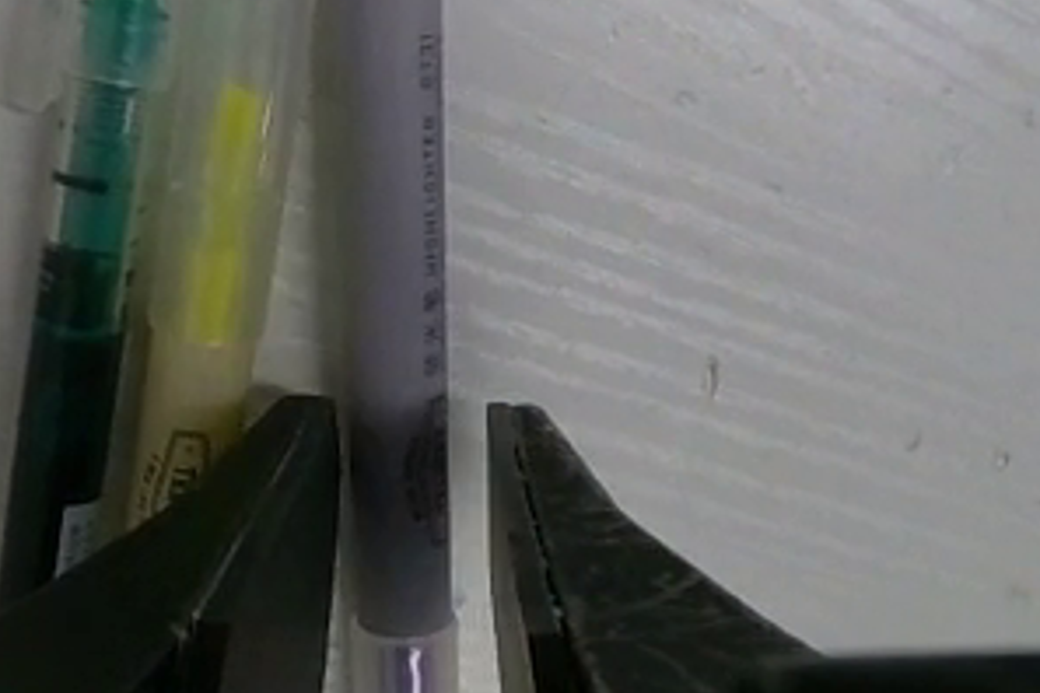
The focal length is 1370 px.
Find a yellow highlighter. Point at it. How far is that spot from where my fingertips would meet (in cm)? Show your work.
Where the fingertips would meet: at (407, 428), depth ≈ 14.9 cm
Yellow highlighter: at (246, 22), depth ≈ 14.1 cm
Ahead = object depth - fingertip depth = 14.1 - 14.9 = -0.8 cm
Right of the fingertips ≈ -1.6 cm
Down from the fingertips ≈ -4.2 cm
Total distance = √(ahead² + right² + down²) = √((-0.8)² + (-1.6)² + (-4.2)²) = 4.6 cm
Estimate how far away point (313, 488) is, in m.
0.13
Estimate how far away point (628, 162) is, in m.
0.16
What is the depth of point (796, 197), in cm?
16.4
